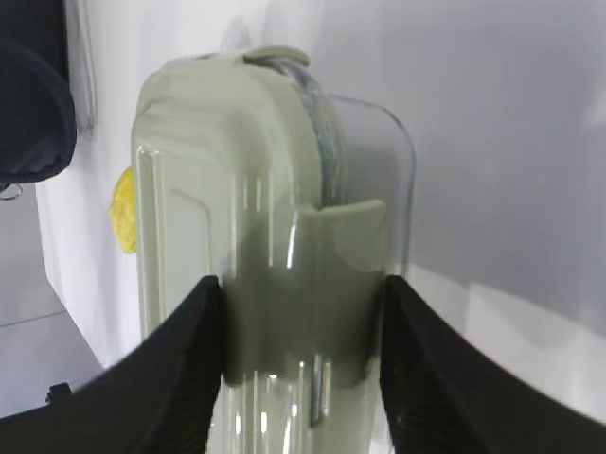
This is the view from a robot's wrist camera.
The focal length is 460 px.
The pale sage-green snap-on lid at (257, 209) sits 9.7cm from the camera.
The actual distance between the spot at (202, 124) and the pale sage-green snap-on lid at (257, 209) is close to 2.7cm.
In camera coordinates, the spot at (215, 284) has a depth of 11.3cm.
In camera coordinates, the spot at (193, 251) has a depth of 12.6cm.
